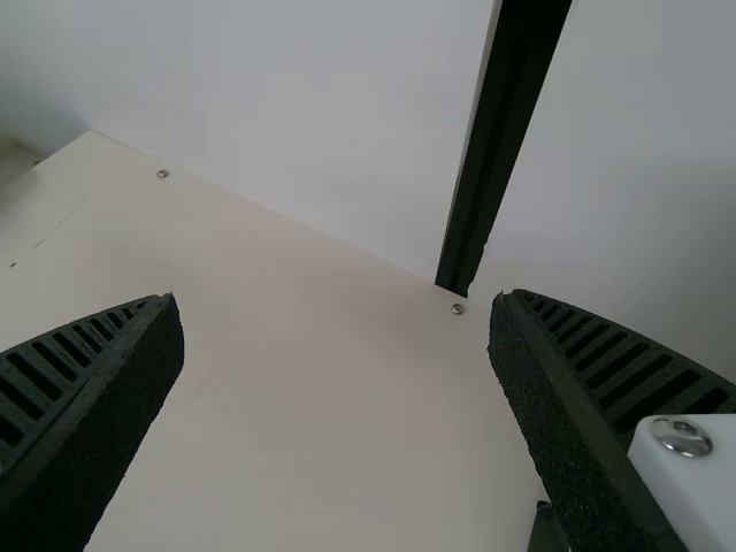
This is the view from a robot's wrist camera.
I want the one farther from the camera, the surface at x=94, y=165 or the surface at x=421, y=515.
I'd go with the surface at x=94, y=165.
